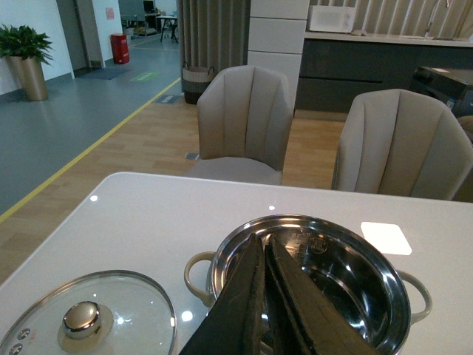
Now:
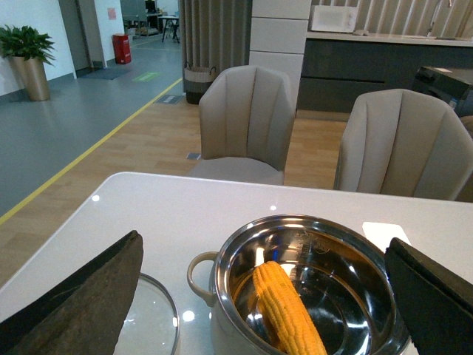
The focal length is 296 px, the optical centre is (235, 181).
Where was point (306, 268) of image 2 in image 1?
[303, 268]
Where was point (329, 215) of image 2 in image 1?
[326, 215]
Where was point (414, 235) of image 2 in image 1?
[412, 235]
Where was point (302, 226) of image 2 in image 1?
[299, 226]
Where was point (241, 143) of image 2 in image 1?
[239, 143]
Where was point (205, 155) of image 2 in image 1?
[203, 155]
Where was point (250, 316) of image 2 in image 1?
hidden
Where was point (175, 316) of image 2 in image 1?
[172, 316]
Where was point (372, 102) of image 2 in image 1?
[370, 102]
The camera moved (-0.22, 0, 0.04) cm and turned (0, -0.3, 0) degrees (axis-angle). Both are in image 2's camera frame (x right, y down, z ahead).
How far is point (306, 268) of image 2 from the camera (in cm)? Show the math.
Same point in image 1: (303, 268)
Lens distortion: small
Corrected for the turn = (303, 268) rotated by (0, 0.3, 0) degrees = (305, 268)
Shift in x = 305 - 306 = -1 px, too small to triangulate
Estimated depth ≈ 45.6 cm
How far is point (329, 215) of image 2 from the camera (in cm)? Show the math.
Same point in image 1: (326, 215)
Lens distortion: small
Corrected for the turn = (326, 215) rotated by (0, 0.3, 0) degrees = (328, 215)
Shift in x = 328 - 329 = -1 px, too small to triangulate
Estimated depth ≈ 70.8 cm
